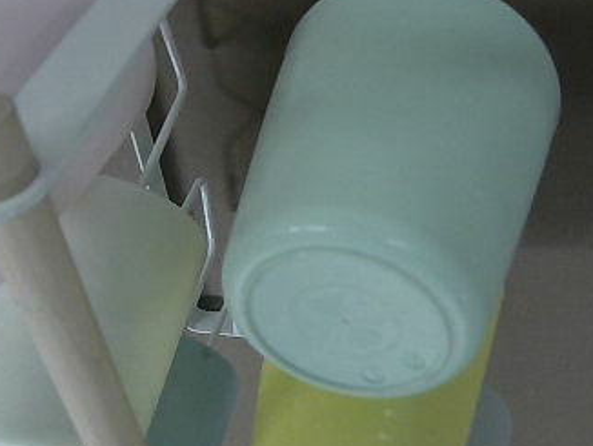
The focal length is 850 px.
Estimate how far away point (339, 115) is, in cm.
17.8
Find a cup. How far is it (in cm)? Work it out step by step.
Position in the image: (408, 131)
Edge pixels: (259, 141), (522, 227)
Size in the image = √((522 − 259)² + (227 − 141)²) = 277 px
Actual size ≈ 6.1 cm
Depth = focal length × actual size ÷ size in the image = 850 × 6.1 ÷ 277 = 18.7 cm
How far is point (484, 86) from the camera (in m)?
0.189
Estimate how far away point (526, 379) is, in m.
0.421
